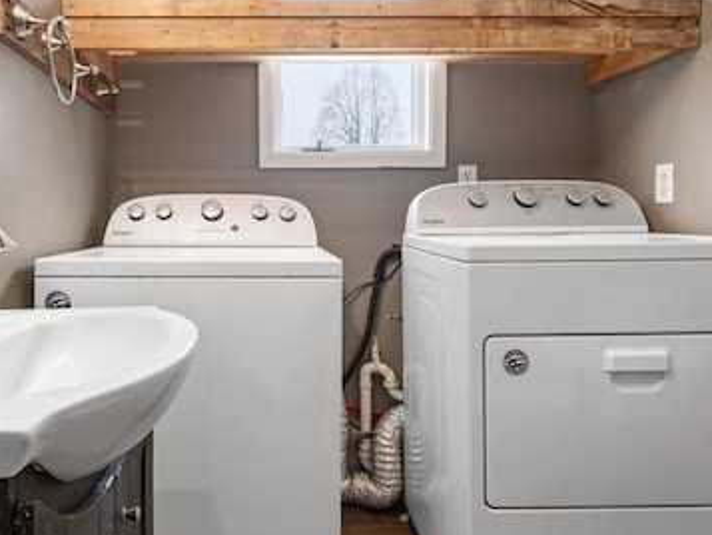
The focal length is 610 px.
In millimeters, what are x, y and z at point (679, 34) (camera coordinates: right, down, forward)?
(891, -655, 1768)

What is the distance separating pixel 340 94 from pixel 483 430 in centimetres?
139

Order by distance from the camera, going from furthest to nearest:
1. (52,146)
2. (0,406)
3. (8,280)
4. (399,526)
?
(399,526) → (52,146) → (8,280) → (0,406)

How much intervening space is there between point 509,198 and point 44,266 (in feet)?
4.60

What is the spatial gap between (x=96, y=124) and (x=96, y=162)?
0.42ft

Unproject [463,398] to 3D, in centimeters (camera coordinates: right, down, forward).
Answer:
(23, 28, 140)

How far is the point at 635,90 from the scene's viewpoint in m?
2.09

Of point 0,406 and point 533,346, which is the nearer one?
point 0,406

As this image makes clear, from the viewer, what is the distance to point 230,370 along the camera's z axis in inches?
52.7

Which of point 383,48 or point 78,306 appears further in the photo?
point 383,48

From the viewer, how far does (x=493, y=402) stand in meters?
1.37

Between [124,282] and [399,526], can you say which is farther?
[399,526]

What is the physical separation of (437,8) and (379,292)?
101 centimetres

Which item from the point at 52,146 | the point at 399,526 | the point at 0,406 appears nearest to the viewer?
the point at 0,406

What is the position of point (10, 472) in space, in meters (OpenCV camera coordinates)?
(-0.26, 0.16, 0.45)

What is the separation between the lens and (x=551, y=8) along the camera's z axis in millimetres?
1741

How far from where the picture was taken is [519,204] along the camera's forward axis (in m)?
2.01

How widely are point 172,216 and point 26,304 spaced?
646 millimetres

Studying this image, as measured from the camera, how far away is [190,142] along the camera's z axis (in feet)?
7.06

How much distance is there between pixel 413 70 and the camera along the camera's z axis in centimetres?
231

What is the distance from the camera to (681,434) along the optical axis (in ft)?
4.66

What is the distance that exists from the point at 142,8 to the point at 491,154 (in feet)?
4.44

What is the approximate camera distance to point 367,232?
2259 millimetres
